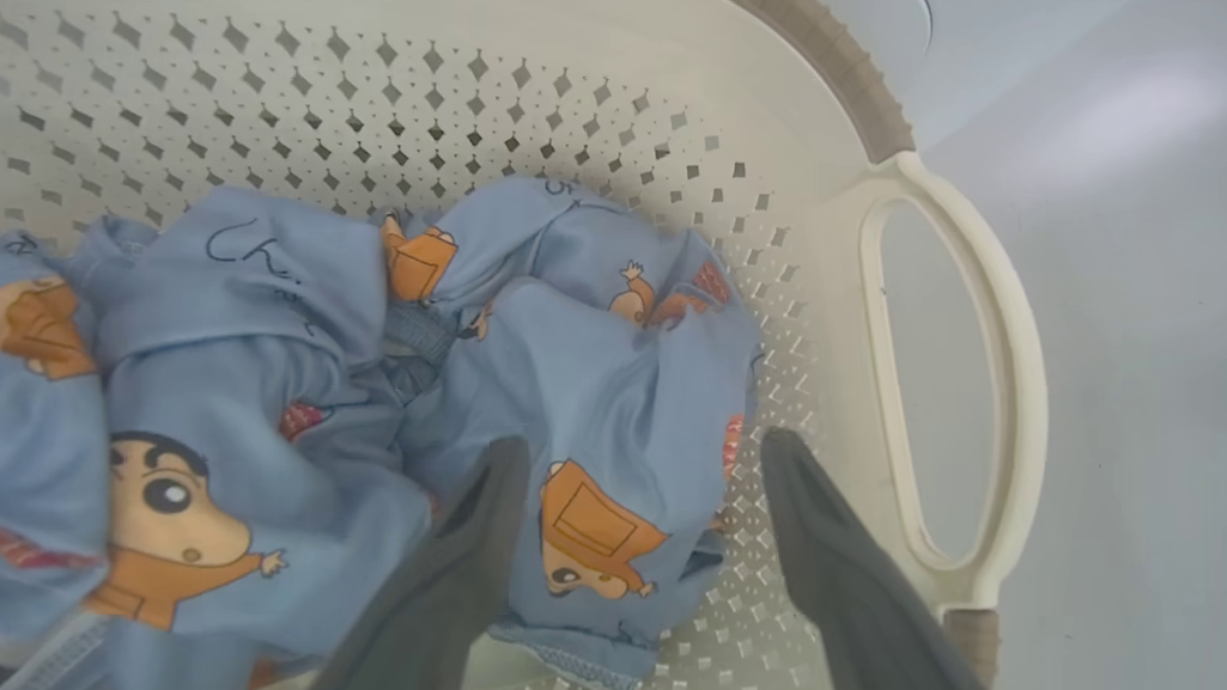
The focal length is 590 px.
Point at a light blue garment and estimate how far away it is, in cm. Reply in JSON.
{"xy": [621, 390], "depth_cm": 15.7}
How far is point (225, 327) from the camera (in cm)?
14.6
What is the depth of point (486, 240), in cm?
18.8
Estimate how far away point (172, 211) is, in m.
0.187
